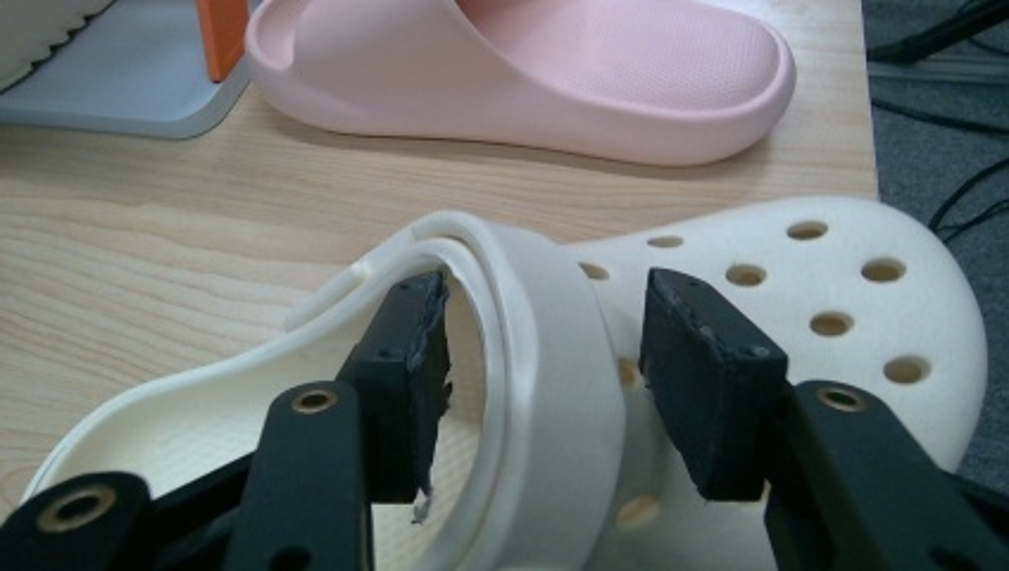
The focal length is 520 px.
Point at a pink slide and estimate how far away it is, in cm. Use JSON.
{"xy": [650, 82], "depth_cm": 21.8}
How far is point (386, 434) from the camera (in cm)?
7.5
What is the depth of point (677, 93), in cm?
21.2
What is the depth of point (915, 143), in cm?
102.1
